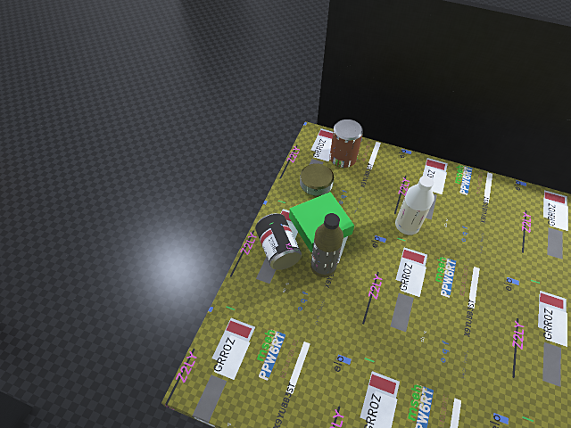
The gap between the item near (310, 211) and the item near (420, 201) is 111mm.
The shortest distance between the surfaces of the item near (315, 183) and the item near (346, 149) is 39mm.
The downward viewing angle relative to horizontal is 55 degrees.
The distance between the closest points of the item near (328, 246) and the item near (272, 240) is 22mm.
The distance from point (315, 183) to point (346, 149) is 119mm.
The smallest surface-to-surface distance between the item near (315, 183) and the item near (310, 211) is 21mm.
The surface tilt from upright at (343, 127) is 90 degrees.
